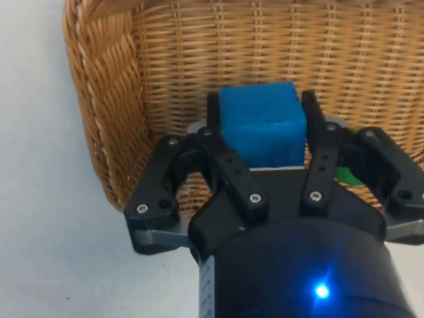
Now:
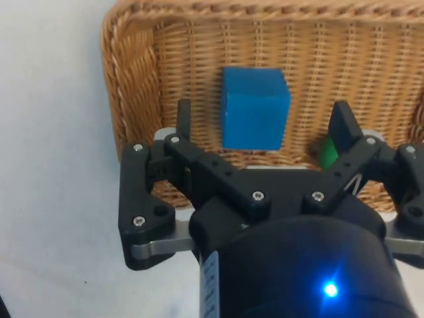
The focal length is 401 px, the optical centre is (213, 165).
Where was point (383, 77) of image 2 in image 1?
[403, 67]
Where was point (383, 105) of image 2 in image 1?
[402, 101]
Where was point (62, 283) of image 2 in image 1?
[43, 298]
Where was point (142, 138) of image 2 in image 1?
[121, 142]
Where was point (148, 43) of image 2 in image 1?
[125, 29]
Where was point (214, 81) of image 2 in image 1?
[207, 74]
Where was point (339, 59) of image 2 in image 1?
[352, 47]
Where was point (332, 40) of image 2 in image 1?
[345, 24]
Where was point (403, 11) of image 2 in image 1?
out of view
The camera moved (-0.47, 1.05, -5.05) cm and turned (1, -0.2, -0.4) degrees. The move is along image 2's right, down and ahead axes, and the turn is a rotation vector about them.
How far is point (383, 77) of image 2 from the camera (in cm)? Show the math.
Match in image 1: (403, 67)
Lens distortion: small
Corrected for the turn = (403, 67) rotated by (-1, 0.2, 0.4) degrees = (405, 76)
Parallax in x = 405 − 383 = 22 px
Pixels from centre = 405 − 213 = 192 px
Depth = (focal length × move right − pixels from centre × move ahead) / parallax = (401 × (-0.47) − 192 × (-5.05)) / 22 = (-188.47 − (-969.6)) / 22 = 781.13 / 22 = 35.5 cm
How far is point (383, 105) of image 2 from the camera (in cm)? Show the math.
Match in image 1: (402, 101)
Lens distortion: small
Corrected for the turn = (402, 101) rotated by (-1, 0.2, 0.4) degrees = (404, 109)
Parallax in x = 404 − 383 = 21 px
Pixels from centre = 404 − 213 = 191 px
Depth = (focal length × move right − pixels from centre × move ahead) / parallax = (401 × (-0.47) − 191 × (-5.05)) / 21 = (-188.47 − (-964.55)) / 21 = 776.08 / 21 = 37.0 cm
